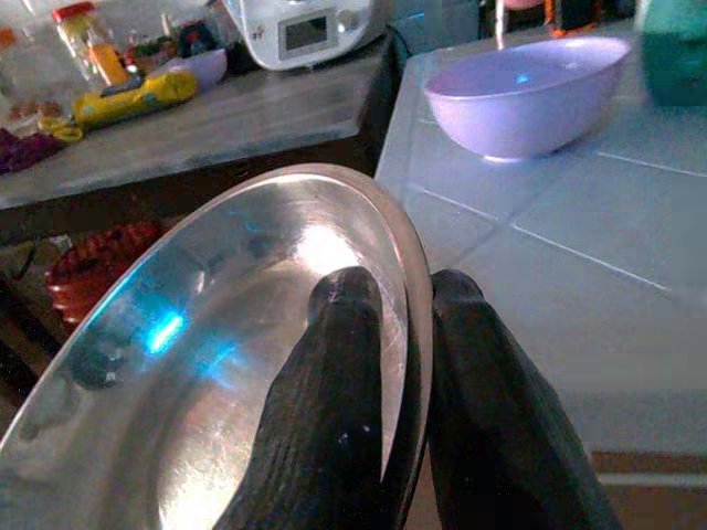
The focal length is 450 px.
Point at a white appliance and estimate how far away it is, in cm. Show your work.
Position in the image: (288, 33)
Edges: (242, 34), (379, 34)
Size in the image = 379 - 242 = 137 px
Real size ≈ 27.4 cm
Distance = focal length * real size / size in the image = 450 * 27.4 / 137 = 90.0 cm
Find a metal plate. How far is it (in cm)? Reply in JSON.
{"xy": [130, 436], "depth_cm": 16.5}
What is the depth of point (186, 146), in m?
0.67
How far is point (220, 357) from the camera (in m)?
0.17
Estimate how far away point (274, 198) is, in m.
0.16
